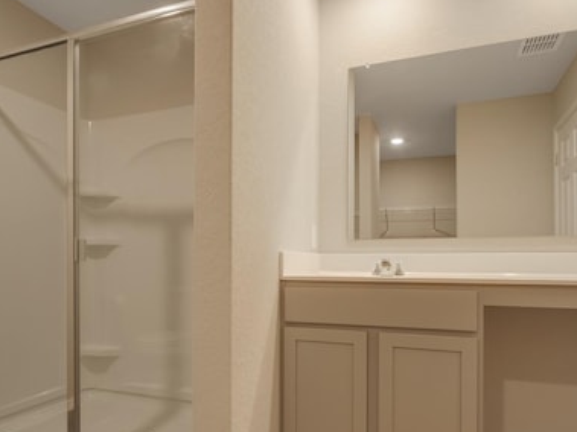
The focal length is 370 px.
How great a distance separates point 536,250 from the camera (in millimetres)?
1669

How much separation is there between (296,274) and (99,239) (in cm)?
133

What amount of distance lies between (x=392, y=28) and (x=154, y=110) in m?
1.42

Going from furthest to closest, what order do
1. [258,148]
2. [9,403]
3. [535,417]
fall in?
[9,403], [535,417], [258,148]

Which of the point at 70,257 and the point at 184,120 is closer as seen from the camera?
the point at 70,257

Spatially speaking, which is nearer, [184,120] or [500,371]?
[500,371]

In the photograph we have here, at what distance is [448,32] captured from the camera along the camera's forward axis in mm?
1900

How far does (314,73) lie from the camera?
2047mm

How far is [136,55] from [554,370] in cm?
276

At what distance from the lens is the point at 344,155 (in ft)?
6.66

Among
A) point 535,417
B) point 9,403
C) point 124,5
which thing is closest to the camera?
point 535,417

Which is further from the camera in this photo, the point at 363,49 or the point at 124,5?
the point at 124,5

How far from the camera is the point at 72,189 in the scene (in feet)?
5.66

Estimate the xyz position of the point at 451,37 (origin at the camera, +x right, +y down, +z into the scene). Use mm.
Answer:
(785, -849, 1892)

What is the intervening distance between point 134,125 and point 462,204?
1929 millimetres

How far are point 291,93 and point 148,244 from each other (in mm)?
1257

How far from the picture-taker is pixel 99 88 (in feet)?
7.62

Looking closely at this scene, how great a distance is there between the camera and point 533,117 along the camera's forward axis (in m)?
1.75

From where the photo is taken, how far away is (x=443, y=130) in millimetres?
1901

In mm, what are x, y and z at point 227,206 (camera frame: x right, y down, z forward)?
(-181, -23, 1111)

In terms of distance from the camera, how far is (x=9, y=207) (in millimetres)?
2103

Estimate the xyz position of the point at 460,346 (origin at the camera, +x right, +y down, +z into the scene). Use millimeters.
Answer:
(594, 455, 1248)

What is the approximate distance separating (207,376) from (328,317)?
20.5 inches
